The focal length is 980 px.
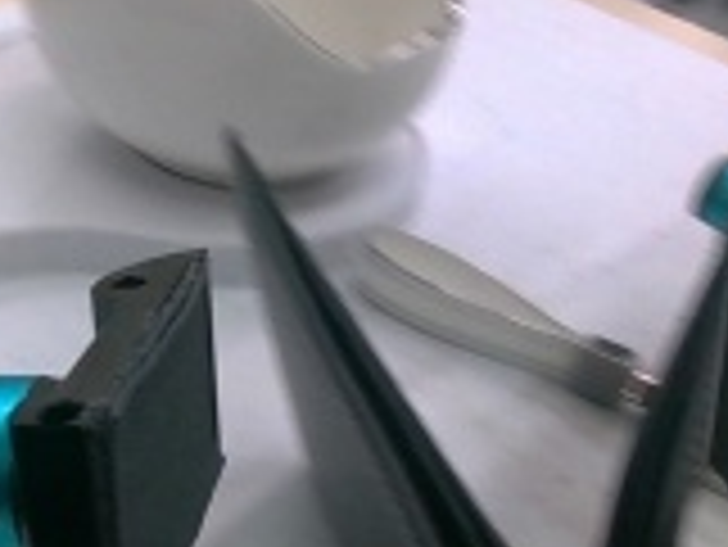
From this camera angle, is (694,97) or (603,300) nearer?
(603,300)

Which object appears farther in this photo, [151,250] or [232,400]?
[151,250]

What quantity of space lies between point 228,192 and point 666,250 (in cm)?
16.6

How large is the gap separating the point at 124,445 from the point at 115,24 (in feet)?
0.673

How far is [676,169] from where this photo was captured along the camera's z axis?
16.95 inches

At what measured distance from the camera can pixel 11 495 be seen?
79 millimetres

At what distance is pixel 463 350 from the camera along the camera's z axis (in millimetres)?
290

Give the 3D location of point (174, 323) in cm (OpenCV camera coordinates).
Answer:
(-1.8, 0.5, 9.3)

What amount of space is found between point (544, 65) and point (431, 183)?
0.168m

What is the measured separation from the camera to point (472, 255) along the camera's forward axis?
33.5 centimetres

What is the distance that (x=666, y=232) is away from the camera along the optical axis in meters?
0.379

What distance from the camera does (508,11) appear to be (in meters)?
0.575

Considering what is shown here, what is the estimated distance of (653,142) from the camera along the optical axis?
0.452 meters

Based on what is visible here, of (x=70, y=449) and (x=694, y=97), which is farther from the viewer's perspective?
(x=694, y=97)

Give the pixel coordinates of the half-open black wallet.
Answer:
[477,531]

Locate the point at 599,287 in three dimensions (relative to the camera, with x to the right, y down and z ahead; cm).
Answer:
(8.1, 0.5, 33.4)

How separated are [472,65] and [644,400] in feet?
0.835

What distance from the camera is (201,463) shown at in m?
0.097
